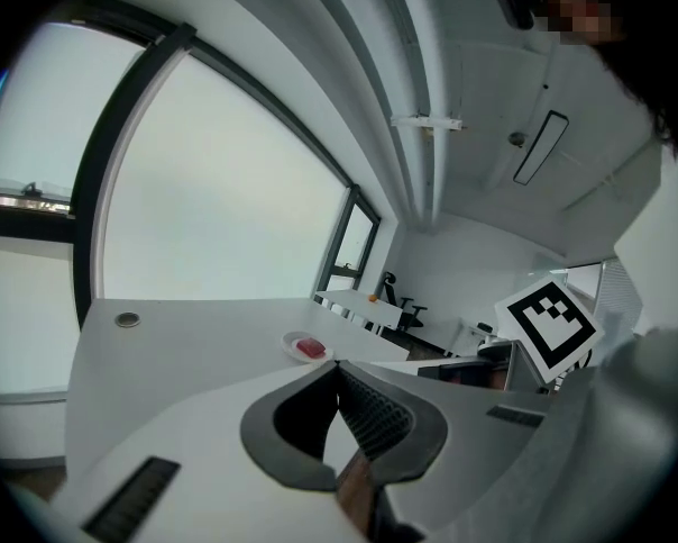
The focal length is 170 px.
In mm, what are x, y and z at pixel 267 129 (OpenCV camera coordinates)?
(-402, -814, 770)

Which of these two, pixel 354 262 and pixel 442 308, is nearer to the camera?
pixel 354 262

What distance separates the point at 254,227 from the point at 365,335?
2.833ft

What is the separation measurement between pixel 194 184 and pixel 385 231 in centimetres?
220.9

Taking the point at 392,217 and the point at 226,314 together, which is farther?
the point at 392,217

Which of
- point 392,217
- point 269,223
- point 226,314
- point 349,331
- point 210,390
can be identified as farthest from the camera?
point 392,217

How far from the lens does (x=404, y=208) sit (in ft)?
7.549

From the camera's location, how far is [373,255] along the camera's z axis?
2.410m

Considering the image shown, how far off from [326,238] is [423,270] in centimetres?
221.5

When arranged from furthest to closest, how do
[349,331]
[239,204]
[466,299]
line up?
[466,299] > [239,204] > [349,331]

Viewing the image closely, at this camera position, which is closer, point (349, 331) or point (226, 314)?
point (226, 314)

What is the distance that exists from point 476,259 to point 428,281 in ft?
3.245

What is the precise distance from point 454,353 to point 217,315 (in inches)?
137.06

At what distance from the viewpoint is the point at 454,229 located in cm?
279.4

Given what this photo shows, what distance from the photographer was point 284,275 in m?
1.296

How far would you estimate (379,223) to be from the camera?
2.393 meters

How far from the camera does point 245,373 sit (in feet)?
0.940

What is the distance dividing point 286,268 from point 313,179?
2.358 feet

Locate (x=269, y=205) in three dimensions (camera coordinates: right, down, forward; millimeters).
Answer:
(-430, -418, 986)

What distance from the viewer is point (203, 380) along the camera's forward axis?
0.223 meters

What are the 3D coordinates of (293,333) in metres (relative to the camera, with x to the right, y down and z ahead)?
(-0.141, 0.192, 0.498)

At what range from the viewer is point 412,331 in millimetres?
2972

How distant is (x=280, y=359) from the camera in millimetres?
375
